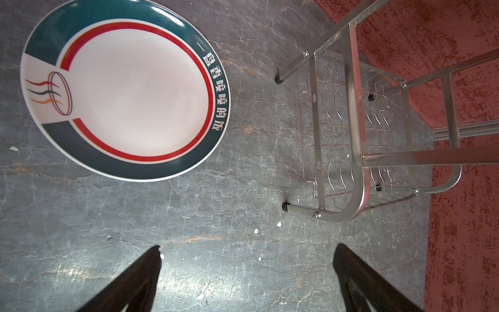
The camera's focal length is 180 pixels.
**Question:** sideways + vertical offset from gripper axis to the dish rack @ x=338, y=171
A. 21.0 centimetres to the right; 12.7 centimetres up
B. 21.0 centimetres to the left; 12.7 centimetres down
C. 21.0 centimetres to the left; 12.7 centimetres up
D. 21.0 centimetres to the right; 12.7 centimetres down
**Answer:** D

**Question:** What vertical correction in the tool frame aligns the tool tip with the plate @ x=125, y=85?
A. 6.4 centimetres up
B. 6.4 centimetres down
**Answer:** A

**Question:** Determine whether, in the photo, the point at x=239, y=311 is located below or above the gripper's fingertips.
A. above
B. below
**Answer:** B

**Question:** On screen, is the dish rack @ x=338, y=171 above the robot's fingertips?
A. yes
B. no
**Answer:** A

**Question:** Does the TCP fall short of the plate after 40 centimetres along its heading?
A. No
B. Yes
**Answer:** A

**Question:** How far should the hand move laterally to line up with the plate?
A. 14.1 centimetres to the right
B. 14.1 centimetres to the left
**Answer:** B

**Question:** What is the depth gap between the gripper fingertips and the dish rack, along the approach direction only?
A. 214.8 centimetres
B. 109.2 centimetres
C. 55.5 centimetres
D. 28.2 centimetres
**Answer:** D

